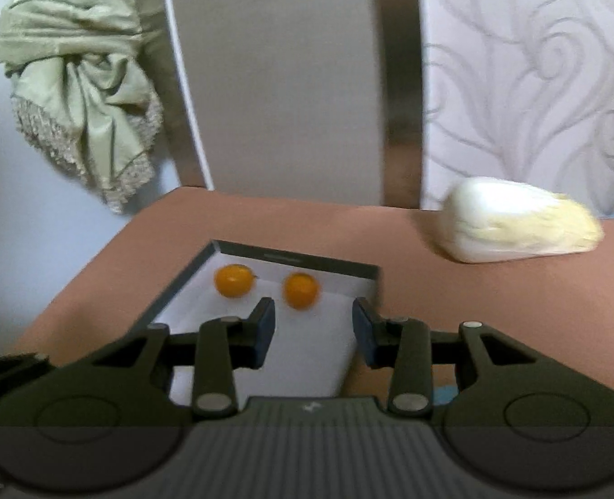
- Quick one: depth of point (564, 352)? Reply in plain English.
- The distance between the lens and point (564, 352) is 8.3 inches.
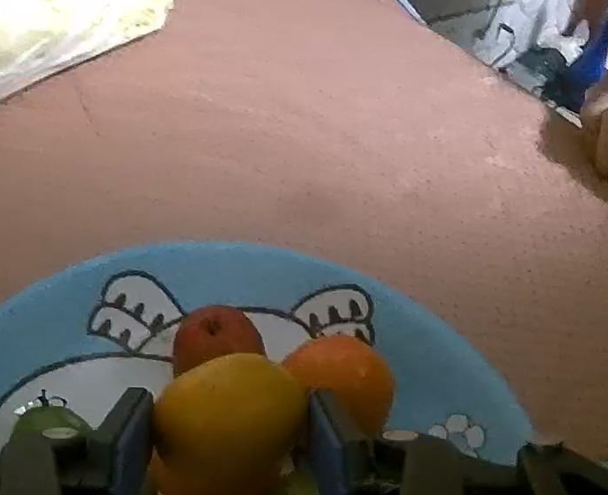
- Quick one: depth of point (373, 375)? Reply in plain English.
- The distance between the lens and point (373, 375) is 8.1 inches.
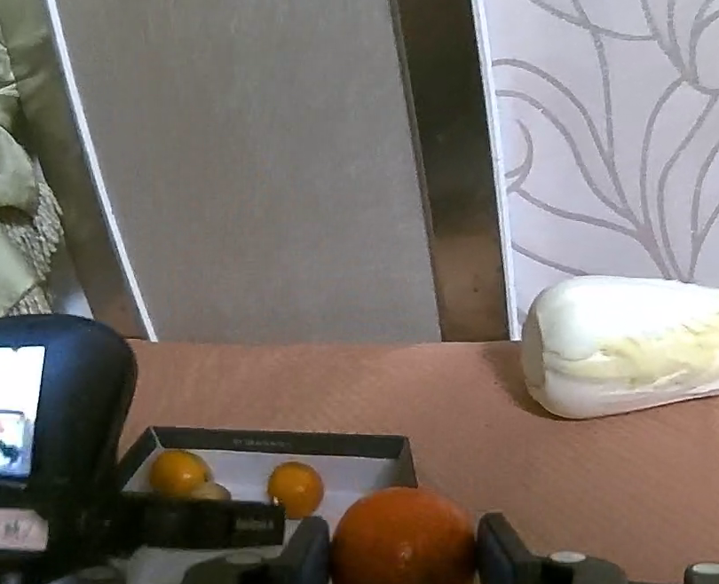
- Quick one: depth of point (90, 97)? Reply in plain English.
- The distance between the lens and point (90, 97) is 20.2 inches.
